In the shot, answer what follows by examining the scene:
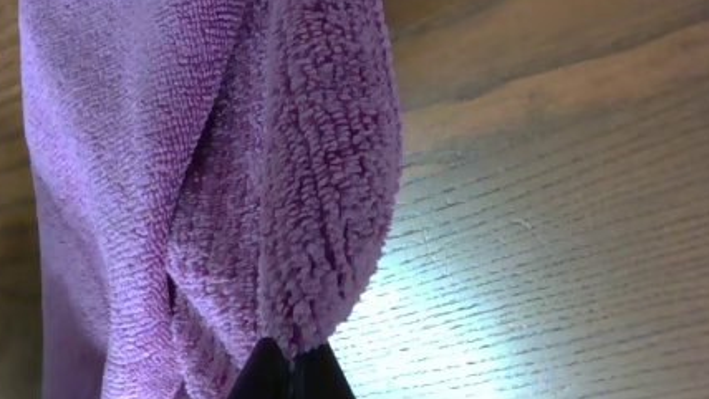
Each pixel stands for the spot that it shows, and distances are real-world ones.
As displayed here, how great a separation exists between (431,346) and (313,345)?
14.7 cm

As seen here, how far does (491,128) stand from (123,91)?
0.419 feet

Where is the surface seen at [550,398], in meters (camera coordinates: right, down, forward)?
(0.078, 0.079, 0.229)

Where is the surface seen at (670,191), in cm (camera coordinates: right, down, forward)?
(10.5, -0.3, 19.4)

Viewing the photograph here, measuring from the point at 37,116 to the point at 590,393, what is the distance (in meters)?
0.24

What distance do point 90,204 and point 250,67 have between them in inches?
3.16

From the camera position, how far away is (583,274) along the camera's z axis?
208 millimetres

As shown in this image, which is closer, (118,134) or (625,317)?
(118,134)

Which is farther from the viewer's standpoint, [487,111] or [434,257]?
[434,257]

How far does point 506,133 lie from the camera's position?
0.19 meters

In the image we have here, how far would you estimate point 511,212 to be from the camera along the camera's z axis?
0.662 ft

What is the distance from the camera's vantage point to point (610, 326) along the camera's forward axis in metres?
0.21

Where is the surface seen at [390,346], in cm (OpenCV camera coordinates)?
(1.4, 6.1, 22.8)

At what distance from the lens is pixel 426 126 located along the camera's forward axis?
193mm

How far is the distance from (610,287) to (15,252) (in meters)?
0.25

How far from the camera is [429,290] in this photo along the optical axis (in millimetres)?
216

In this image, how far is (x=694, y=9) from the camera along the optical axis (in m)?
0.17

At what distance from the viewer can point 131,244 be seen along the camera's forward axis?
176 mm

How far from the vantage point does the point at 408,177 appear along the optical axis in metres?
0.20

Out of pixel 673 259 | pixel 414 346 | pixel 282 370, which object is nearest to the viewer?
pixel 282 370

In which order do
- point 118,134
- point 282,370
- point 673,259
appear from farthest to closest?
point 673,259
point 118,134
point 282,370

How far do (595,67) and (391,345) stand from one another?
0.422 ft

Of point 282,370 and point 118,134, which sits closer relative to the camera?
point 282,370
